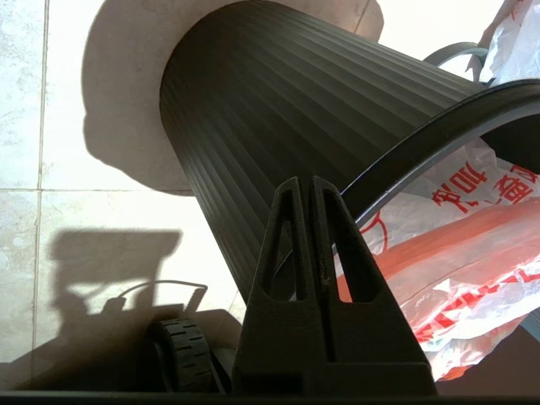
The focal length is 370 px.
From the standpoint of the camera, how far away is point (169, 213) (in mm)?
466

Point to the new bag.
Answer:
(506, 225)

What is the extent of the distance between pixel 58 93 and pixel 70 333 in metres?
0.35

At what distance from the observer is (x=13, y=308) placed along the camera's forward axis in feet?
1.44

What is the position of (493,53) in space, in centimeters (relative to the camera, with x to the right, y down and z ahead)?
(32.5, -21.7, 53.5)

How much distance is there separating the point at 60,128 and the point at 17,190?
0.256 ft

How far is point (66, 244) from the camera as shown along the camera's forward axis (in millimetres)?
420

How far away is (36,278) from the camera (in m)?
0.43

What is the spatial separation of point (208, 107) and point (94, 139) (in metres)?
0.16

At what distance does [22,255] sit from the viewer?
402mm

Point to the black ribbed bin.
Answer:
(276,100)

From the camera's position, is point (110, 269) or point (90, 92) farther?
point (110, 269)

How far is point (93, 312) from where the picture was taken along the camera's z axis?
1.671ft

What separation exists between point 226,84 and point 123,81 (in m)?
0.14

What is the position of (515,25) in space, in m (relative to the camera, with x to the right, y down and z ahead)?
(0.344, -0.248, 0.515)

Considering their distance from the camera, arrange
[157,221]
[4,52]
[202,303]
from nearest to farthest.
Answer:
[4,52] < [157,221] < [202,303]

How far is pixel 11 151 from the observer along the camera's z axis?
33.2cm

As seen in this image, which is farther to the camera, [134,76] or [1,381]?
[1,381]

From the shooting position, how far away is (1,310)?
0.43 meters
